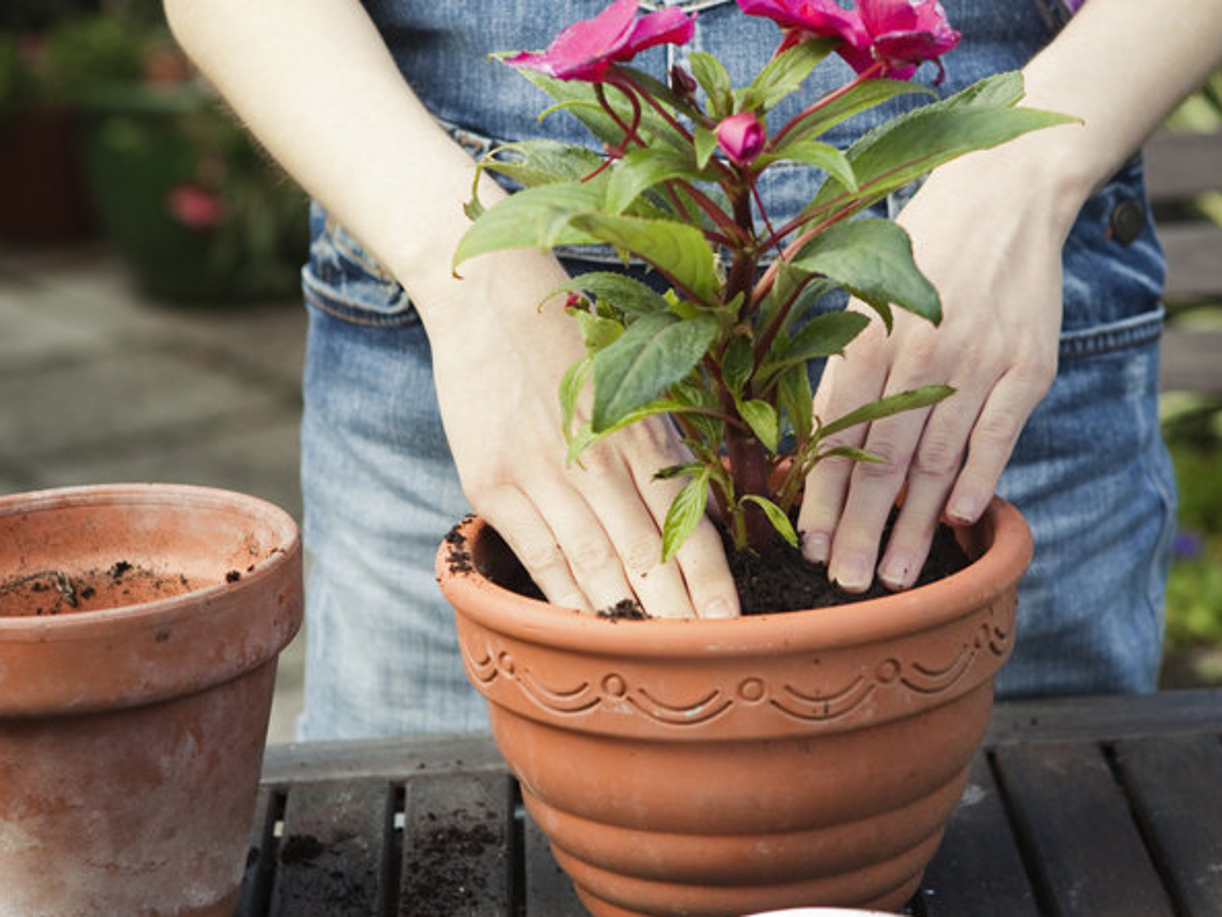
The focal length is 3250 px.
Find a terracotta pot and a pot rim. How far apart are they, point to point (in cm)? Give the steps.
Terracotta pot: pixel (742, 732), depth ≈ 96.1 cm
Pot rim: pixel (761, 627), depth ≈ 95.1 cm
Gap in the image plane ≈ 3.2 cm
Depth gap = 96.1 - 95.1 = 1.0 cm
Straight-line distance = √(gap in the image plane² + depth gap²) = √(3.2² + 1.0²) = 3.4 cm
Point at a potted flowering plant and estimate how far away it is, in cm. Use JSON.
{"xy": [736, 396], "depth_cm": 99.3}
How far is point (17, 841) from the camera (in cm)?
99.9
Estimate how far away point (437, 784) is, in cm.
114.5
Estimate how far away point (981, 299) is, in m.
1.042
